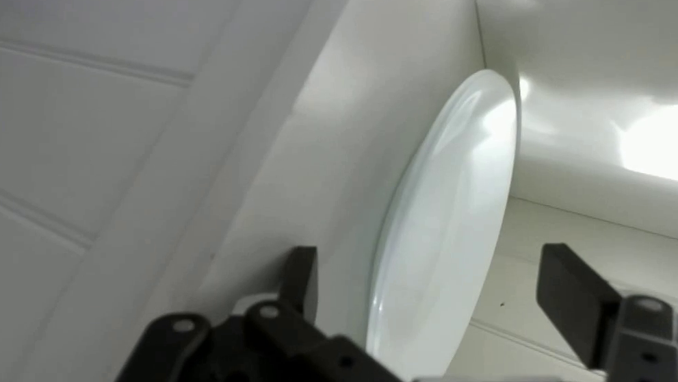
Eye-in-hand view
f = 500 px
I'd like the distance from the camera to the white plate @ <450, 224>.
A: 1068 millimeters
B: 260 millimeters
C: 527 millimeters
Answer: B: 260 millimeters
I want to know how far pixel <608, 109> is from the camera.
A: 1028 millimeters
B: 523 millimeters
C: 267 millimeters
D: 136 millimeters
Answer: C: 267 millimeters
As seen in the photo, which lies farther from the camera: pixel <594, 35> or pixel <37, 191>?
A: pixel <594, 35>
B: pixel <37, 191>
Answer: A: pixel <594, 35>
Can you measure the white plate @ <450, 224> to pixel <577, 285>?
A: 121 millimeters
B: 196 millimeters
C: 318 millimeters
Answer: A: 121 millimeters
